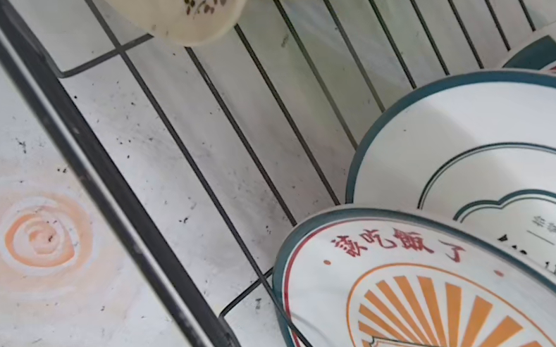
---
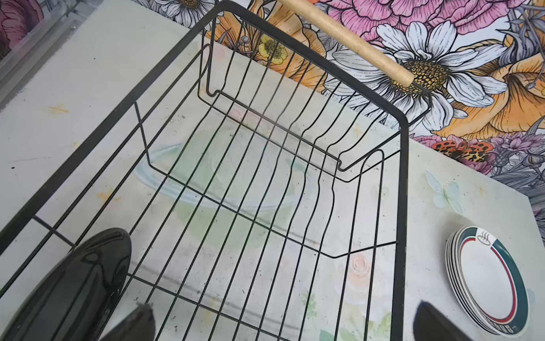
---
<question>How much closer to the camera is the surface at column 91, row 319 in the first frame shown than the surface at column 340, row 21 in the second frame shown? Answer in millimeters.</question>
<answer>214 mm</answer>
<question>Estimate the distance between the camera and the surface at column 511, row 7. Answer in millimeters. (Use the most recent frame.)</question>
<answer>about 381 mm</answer>
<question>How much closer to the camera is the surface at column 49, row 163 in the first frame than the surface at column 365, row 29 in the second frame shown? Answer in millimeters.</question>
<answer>216 mm</answer>
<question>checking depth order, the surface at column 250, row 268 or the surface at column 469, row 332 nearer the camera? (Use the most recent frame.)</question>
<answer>the surface at column 250, row 268</answer>
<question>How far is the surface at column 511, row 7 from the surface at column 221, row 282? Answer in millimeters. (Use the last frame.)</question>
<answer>about 567 mm</answer>
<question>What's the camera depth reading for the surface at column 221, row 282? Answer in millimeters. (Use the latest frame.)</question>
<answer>about 348 mm</answer>
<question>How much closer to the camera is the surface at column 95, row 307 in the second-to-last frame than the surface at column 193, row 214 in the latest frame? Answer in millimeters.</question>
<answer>134 mm</answer>
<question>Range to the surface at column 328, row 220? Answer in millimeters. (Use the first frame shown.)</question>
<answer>about 190 mm</answer>
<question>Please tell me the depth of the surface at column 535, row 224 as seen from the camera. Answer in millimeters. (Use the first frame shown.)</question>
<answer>about 178 mm</answer>
